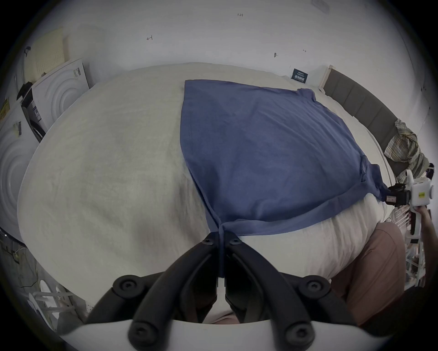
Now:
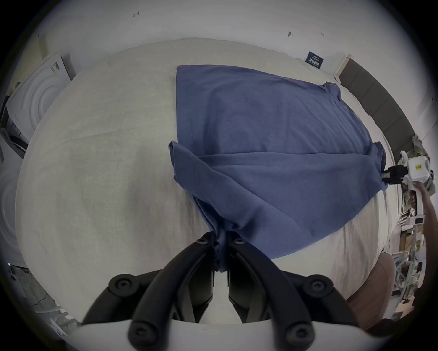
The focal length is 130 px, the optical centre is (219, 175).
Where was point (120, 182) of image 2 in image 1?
[151, 129]
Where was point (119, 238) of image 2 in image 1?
[143, 153]
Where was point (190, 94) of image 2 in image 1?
[195, 95]
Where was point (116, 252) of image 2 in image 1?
[137, 161]
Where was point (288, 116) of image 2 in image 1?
[259, 106]
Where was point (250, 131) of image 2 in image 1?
[231, 111]
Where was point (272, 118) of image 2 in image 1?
[246, 106]
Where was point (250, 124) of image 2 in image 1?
[231, 108]
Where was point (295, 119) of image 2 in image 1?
[264, 107]
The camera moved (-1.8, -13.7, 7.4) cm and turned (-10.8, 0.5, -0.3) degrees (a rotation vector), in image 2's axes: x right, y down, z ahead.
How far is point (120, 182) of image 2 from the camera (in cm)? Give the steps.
Same point in image 1: (151, 129)
Lens distortion: too large to triangulate
Estimated depth: about 12.3 cm
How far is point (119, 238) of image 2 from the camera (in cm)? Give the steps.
Same point in image 1: (143, 153)
Lens distortion: too large to triangulate
Estimated depth: about 10.1 cm
